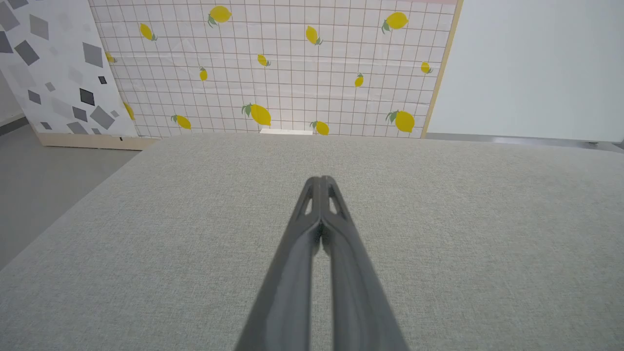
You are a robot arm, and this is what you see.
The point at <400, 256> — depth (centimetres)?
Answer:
24.2
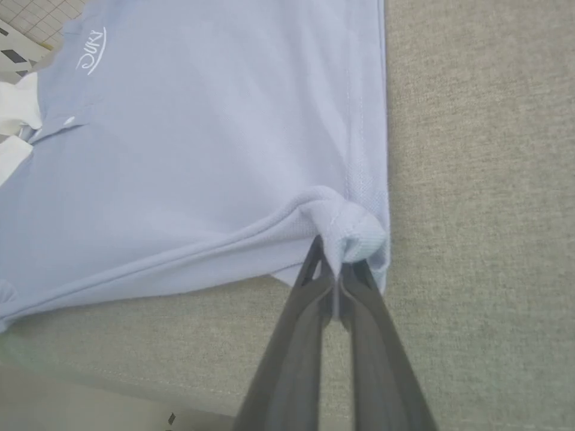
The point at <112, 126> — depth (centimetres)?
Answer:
26.5
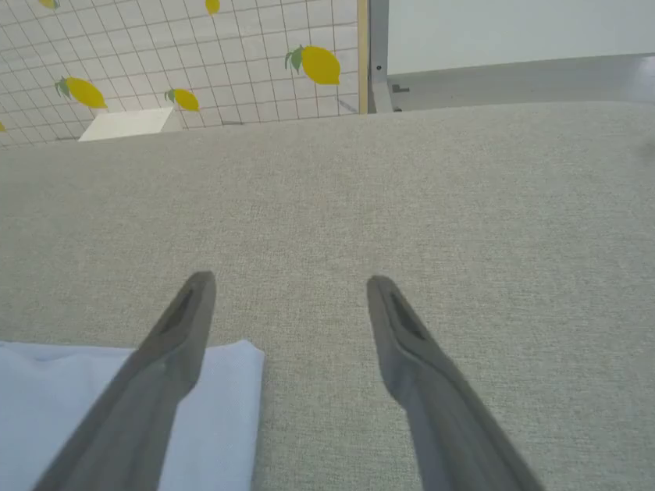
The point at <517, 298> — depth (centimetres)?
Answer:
25.5
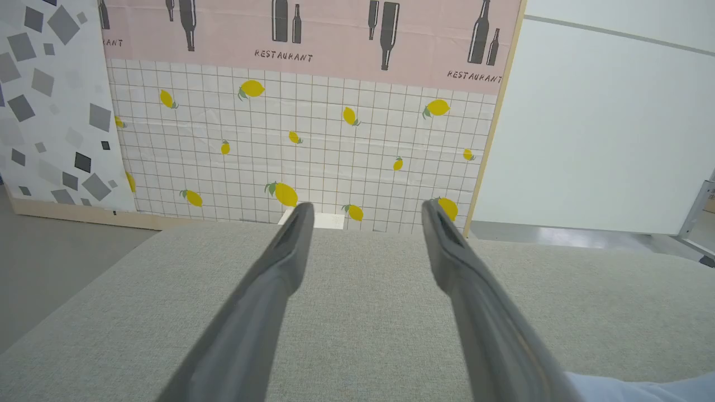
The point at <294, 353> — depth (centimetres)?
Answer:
25.9
